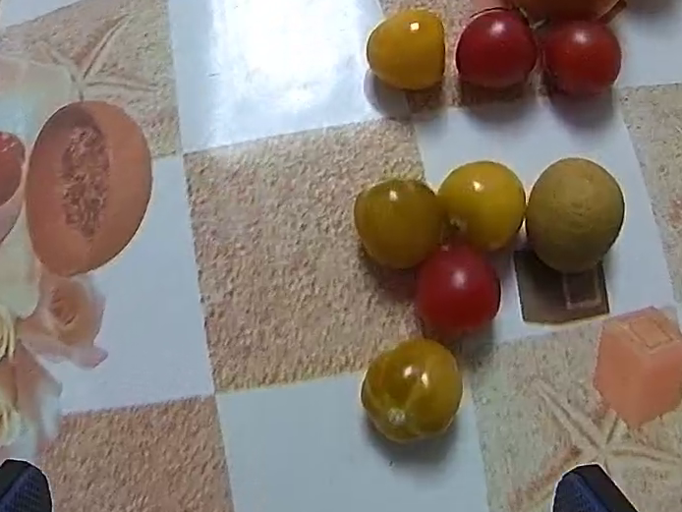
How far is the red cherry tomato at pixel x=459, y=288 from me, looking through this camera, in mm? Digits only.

134

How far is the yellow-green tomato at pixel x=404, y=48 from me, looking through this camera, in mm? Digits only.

145

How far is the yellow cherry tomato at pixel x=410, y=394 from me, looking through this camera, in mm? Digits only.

130

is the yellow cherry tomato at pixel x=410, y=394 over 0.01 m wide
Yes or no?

yes

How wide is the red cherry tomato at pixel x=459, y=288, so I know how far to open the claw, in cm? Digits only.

2

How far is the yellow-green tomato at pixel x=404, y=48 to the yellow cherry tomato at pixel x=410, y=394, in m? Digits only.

0.09

